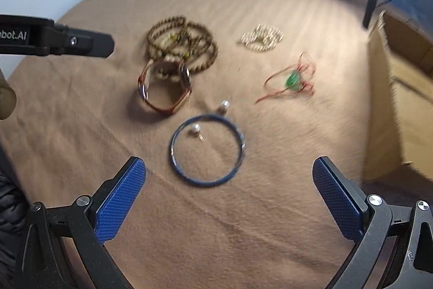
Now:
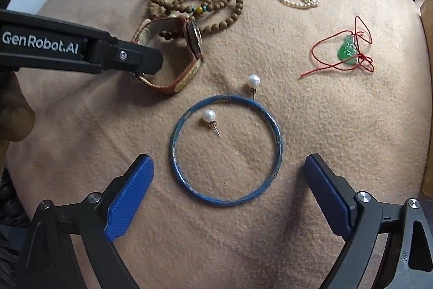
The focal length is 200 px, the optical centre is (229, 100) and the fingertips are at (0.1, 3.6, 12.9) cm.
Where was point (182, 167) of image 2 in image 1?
[178, 161]
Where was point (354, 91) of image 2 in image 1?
[297, 108]
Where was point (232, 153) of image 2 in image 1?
[211, 151]
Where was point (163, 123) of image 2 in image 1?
[164, 133]
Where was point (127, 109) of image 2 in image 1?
[136, 125]
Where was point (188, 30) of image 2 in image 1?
[181, 71]
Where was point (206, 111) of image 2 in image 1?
[193, 125]
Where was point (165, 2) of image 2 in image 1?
[161, 46]
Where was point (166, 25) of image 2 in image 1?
[165, 66]
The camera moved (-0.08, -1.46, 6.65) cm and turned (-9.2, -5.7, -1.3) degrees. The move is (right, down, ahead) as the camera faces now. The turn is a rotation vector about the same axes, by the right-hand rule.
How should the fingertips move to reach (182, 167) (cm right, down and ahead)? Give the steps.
Match in image 1: (178, 161)
Lens distortion: small
Corrected for the turn = (178, 161) rotated by (9.2, 5.7, 1.3) degrees = (199, 126)
Shift in y = 126 - 167 = -41 px
Pixels from centre = 126 - 100 = 26 px
Depth = (focal length × move down - pixels from centre × move ahead) / shift = (200 × (-1.46) - 26 × 6.65) / (-41) = (-292 - 172.9) / (-41) = -464.9 / (-41) = 11.3 cm
Right of the camera ≈ -2.8 cm
Down from the camera ≈ 4.0 cm
From the fingertips = (right, down, depth) - fingertips = (-2.8, 4.0, 11.3) - (0.1, 3.6, 12.9) = (-2.9, 0.4, -1.6) cm
Would the fingertips close on that exact spot? maybe
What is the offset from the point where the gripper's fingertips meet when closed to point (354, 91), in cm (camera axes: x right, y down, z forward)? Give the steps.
Match in image 1: (297, 108)
Lens distortion: too large to triangulate
Estimated depth ≈ 12.6 cm
Right of the camera ≈ 9.2 cm
Down from the camera ≈ -0.6 cm
From the fingertips = (right, down, depth) - fingertips = (9.2, -0.6, 12.6) - (0.1, 3.6, 12.9) = (9.1, -4.2, -0.3) cm
Would the fingertips close on that exact spot? no
